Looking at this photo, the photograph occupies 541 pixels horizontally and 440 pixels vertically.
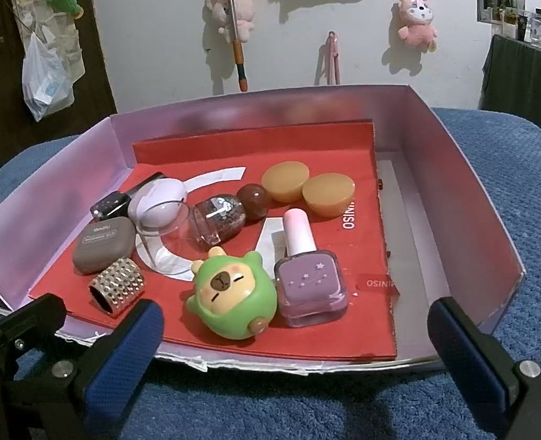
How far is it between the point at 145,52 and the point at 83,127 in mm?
438

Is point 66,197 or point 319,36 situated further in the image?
point 319,36

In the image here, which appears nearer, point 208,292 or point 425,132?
point 208,292

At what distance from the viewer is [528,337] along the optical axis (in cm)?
12.0

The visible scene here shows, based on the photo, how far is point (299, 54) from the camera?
1.223 m

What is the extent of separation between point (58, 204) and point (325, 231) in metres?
0.238

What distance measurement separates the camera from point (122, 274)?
0.576ft

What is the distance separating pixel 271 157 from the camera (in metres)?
0.299

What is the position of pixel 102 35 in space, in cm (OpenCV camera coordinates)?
(-81.6, -85.2, 118.1)

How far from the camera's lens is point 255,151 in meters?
0.304

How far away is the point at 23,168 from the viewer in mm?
453

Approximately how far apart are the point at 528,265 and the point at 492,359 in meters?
0.142

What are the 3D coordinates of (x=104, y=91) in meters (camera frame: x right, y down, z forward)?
(-0.802, -0.597, 1.292)

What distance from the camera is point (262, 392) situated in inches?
5.19

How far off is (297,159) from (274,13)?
3.755 ft

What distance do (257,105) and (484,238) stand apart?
0.743 ft

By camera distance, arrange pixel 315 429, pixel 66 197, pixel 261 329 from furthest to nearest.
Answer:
pixel 66 197 → pixel 261 329 → pixel 315 429

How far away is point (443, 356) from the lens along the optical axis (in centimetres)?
8.7

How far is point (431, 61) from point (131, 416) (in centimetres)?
153.1

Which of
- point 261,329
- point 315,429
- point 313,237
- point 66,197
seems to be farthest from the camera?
point 66,197

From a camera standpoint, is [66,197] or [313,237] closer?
[313,237]

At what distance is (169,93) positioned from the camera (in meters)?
1.372

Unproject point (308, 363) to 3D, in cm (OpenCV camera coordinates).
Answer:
(1.7, 6.7, 13.8)
